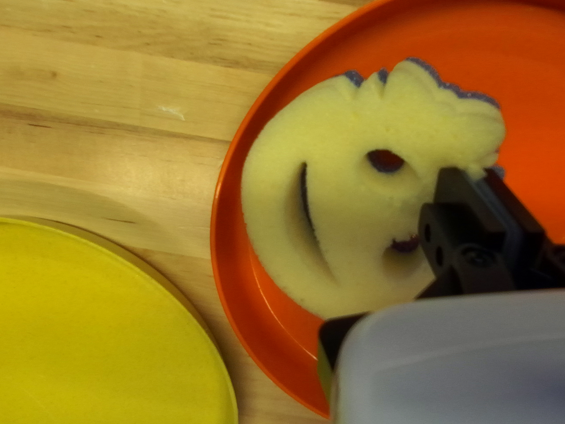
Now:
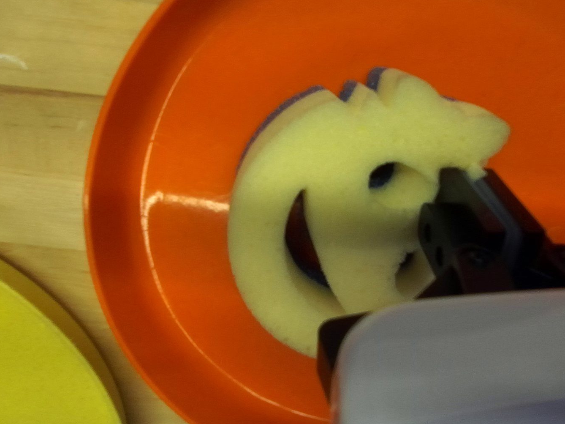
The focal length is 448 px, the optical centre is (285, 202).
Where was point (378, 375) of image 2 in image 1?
on the gripper
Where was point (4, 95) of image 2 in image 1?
[163, 138]
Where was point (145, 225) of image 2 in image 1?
hidden
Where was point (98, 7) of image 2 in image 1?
[246, 77]
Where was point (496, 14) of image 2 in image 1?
[562, 98]
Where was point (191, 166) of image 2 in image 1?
hidden
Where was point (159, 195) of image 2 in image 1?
hidden
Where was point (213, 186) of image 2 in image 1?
hidden
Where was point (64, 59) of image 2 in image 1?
[214, 114]
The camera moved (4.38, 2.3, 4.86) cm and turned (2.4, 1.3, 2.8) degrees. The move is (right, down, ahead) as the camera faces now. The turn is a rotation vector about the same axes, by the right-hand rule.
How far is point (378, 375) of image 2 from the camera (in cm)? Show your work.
In image 1: it moves with the camera, so can't triangulate
Depth ≈ 6.7 cm
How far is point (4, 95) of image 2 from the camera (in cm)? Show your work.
In image 1: (163, 138)
Lens distortion: small
Without the rotation = (163, 138) rotated by (-2.4, -1.3, -2.8) degrees = (150, 163)
Parallax in x = 150 − 4 = 146 px
Pixels from centre = 150 − 285 = -135 px
Depth = (focal length × move right − pixels from centre × move ahead) ÷ parallax = (448 × 4.38 − (-135) × 4.86) ÷ 146 = (1962.24 − (-656.1)) ÷ 146 = 2618.34 ÷ 146 = 17.9 cm
